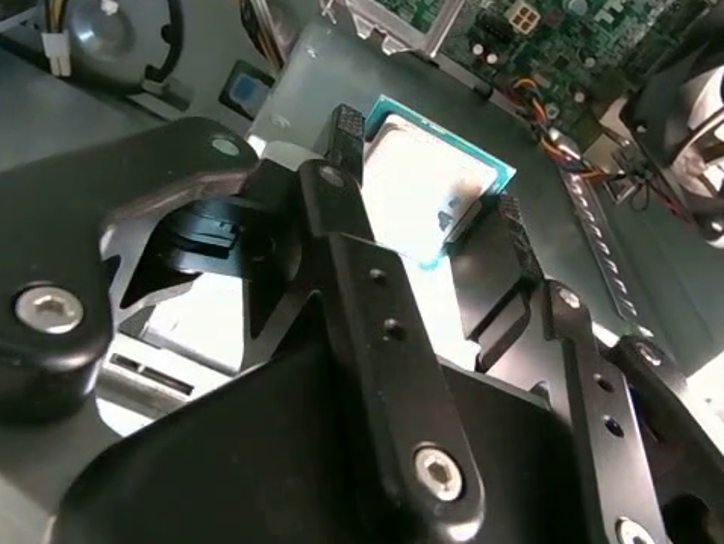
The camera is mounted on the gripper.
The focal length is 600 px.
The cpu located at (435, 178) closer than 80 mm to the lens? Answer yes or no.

no

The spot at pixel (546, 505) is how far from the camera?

Close to 78 mm.

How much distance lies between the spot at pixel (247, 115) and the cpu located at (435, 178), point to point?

Roughly 187 mm.

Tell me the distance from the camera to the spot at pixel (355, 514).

Maybe 66 mm.

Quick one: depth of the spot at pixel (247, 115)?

Close to 304 mm.

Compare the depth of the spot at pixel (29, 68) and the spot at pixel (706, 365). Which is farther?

The spot at pixel (29, 68) is more distant.

